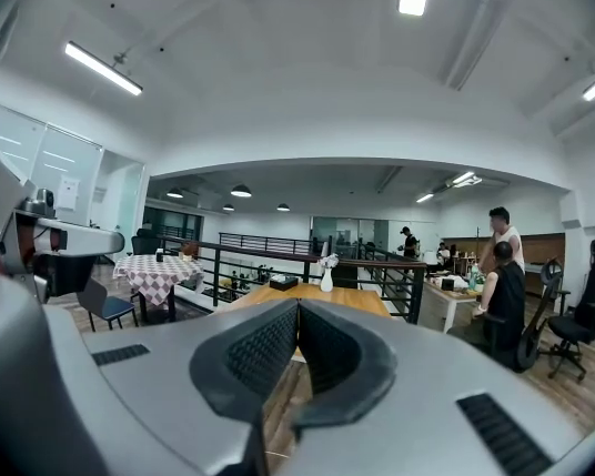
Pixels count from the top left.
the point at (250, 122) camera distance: 6.8 ft
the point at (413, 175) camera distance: 15.3 ft
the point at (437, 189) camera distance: 13.5 ft
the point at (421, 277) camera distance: 5.2 ft
